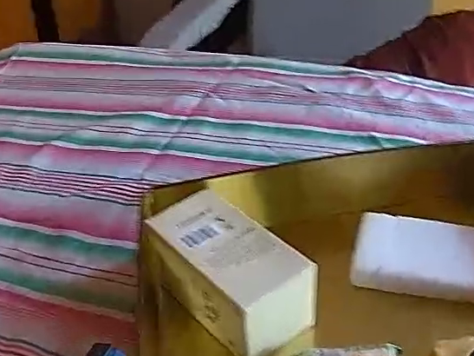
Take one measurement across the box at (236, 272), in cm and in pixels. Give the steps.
True span ~ 10.9 cm
Edges: (171, 207), (297, 333)
Span in the image = sqrt((297 - 171)**2 + (333 - 207)**2) = 178 px
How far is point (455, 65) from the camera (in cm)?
64.9
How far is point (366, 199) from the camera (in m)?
0.397
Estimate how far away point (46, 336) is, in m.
0.313
